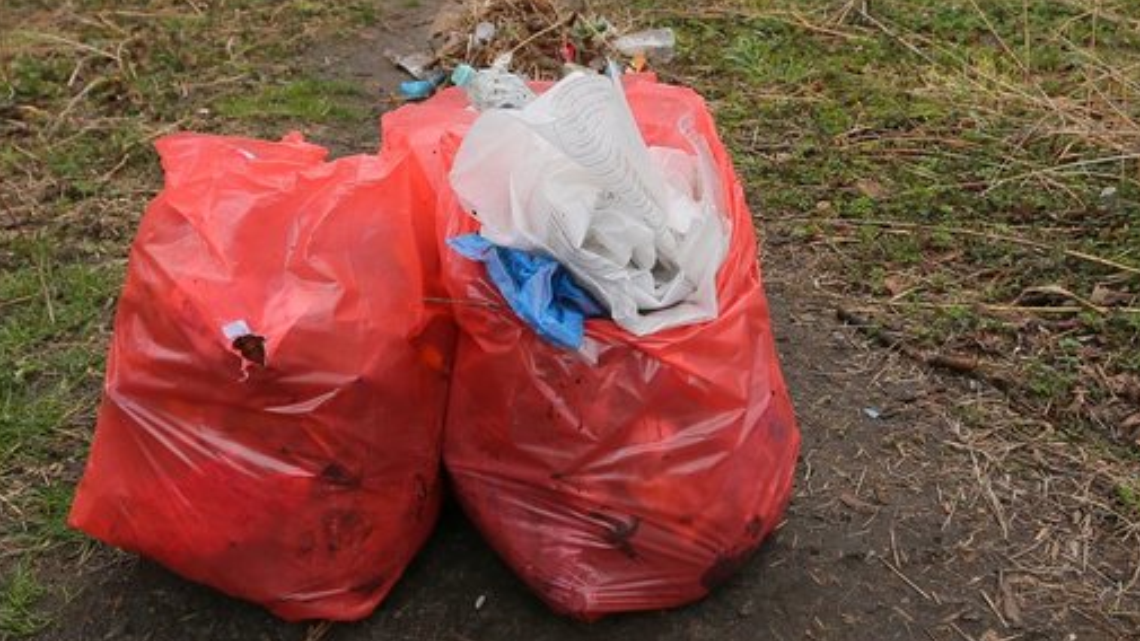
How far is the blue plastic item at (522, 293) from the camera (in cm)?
136.9
